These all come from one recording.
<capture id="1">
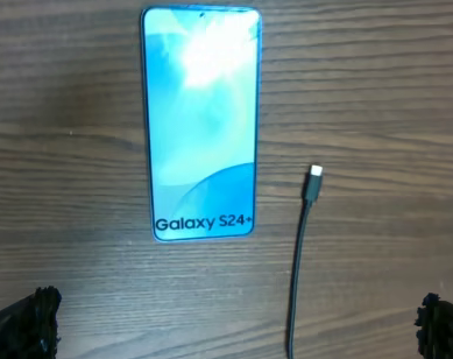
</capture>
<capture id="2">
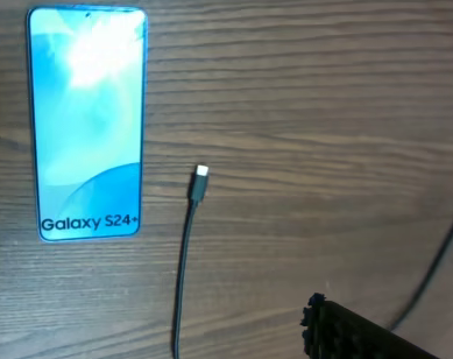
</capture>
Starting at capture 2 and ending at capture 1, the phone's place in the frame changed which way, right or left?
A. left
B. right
B. right
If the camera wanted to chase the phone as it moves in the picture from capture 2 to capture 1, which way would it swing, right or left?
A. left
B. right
B. right
